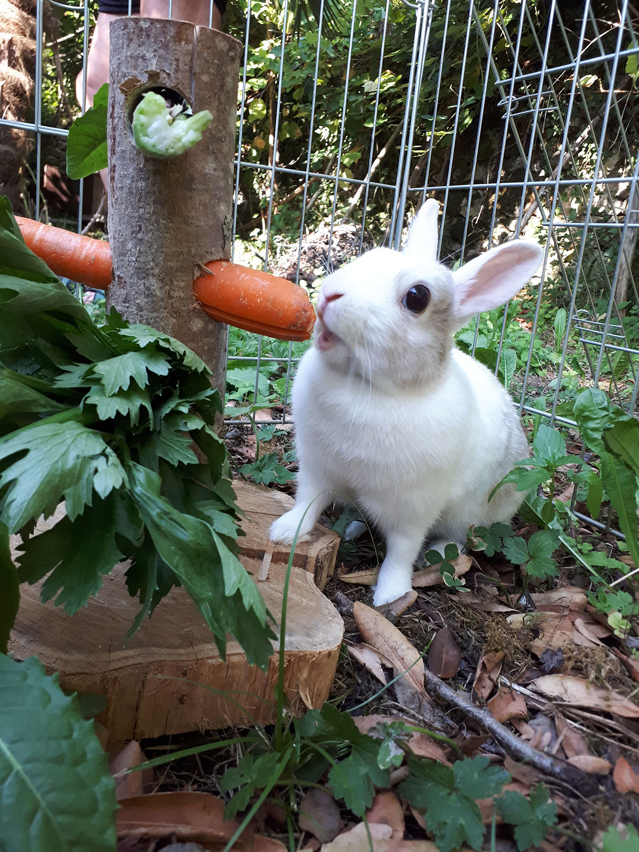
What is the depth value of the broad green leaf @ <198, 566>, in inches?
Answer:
13.5 inches
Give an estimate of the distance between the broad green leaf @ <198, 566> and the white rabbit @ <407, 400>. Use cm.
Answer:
21.4 centimeters
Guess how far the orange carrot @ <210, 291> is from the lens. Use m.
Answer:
0.478 meters
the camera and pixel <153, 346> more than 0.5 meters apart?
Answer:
no
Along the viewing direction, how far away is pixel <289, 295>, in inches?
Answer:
18.3 inches
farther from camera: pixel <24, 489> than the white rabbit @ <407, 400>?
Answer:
no
